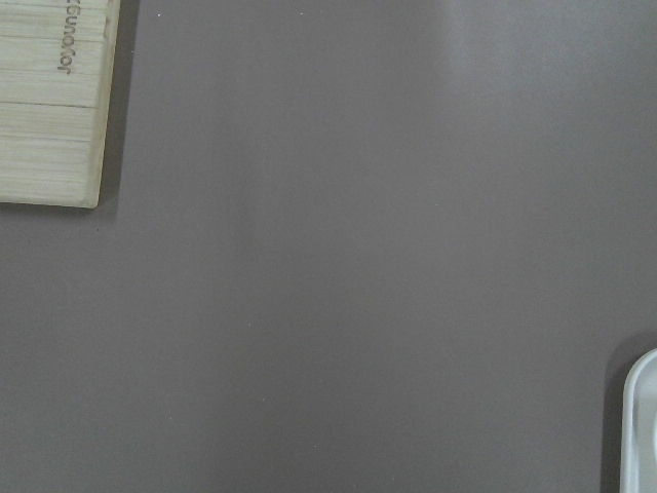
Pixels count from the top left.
1. How far apart are the point at (399, 143) and the point at (230, 186) in real space, point to point?
My estimate is 11.9 centimetres.
2. How far do you reckon the point at (473, 49) is from the point at (390, 306)?
Around 18.8 centimetres.
3. Please tell me the depth of the point at (390, 306) as seen from the camera.
Maybe 31.9 centimetres.
4. distance camera the point at (140, 342)
Approximately 31.5 centimetres.
